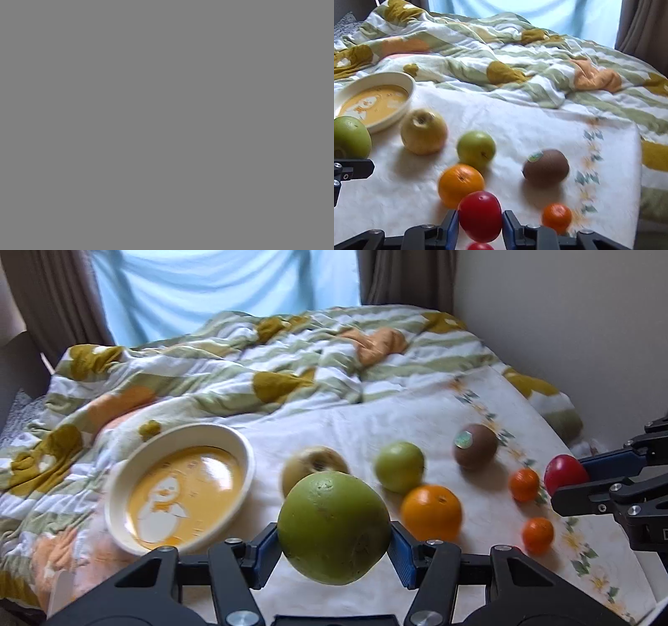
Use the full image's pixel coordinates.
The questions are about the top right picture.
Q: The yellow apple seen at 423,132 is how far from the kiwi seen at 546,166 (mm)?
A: 170
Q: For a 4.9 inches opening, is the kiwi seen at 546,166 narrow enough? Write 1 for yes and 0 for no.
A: 1
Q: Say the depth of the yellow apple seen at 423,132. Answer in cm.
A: 33.0
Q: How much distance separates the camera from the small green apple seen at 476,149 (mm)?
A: 316
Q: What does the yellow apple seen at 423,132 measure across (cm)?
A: 7.0
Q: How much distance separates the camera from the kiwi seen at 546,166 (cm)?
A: 29.7
